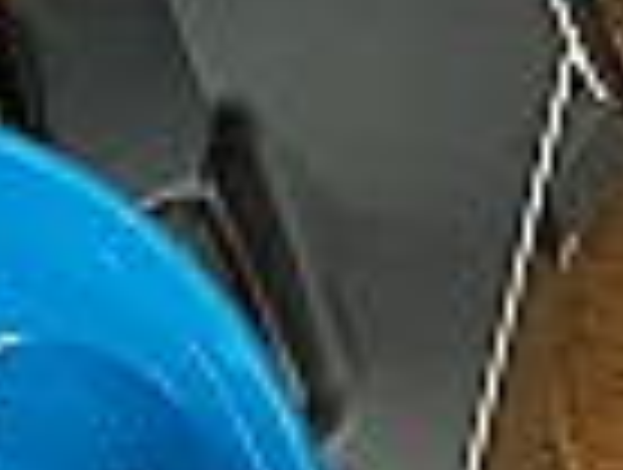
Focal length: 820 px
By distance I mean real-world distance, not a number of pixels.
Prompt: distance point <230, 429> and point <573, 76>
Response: approx. 38.5 centimeters

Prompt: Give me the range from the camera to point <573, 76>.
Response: approx. 47.1 centimeters

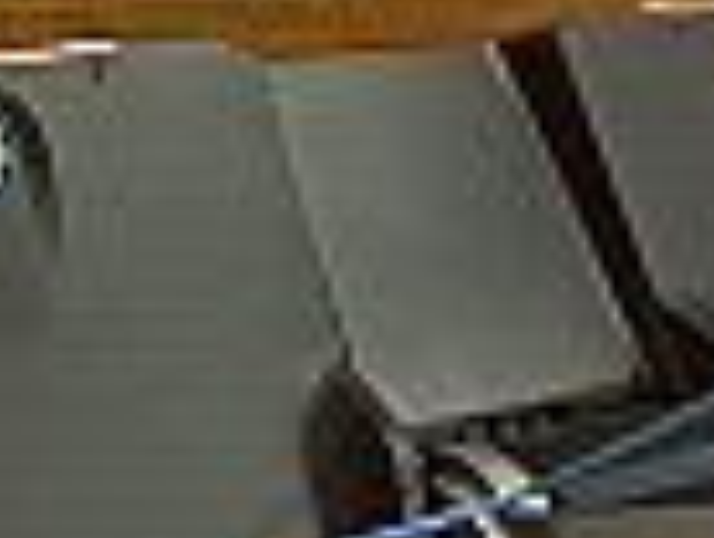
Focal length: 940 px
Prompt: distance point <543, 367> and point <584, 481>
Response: approx. 16.0 centimeters

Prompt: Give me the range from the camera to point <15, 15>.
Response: approx. 63.4 centimeters

